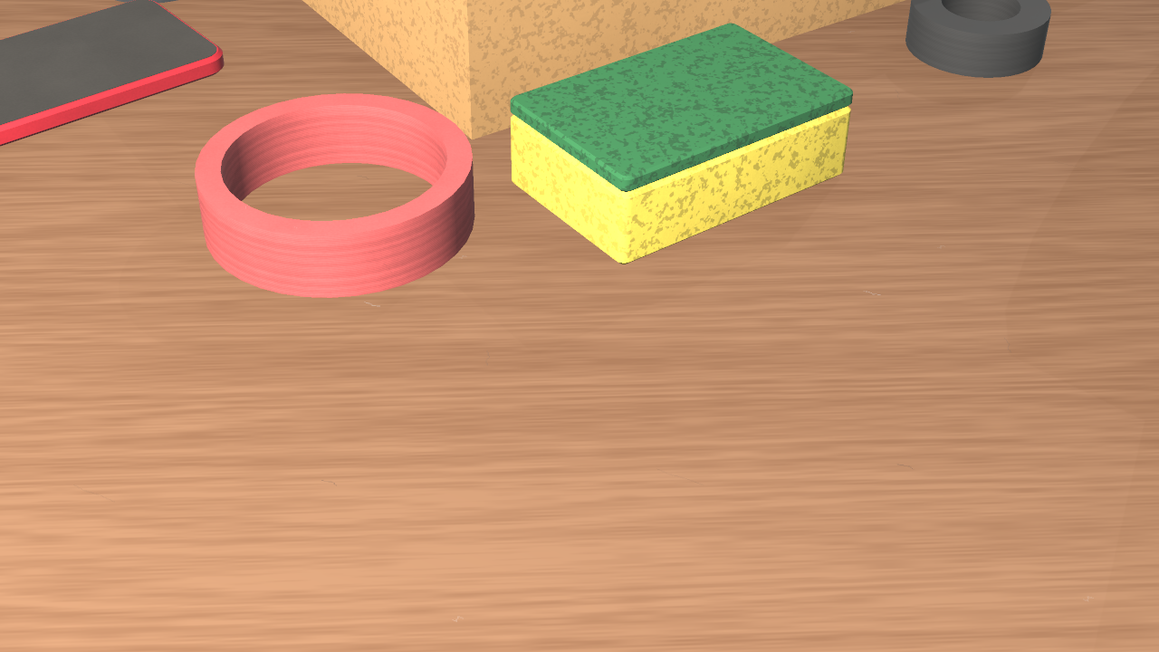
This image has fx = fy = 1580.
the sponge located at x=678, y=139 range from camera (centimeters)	53
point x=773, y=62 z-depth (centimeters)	57
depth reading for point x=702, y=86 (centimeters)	56
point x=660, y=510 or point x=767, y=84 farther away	point x=767, y=84
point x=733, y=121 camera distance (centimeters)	54
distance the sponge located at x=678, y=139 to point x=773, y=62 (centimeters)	7
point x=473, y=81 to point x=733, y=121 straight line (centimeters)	10
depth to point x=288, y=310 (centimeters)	51
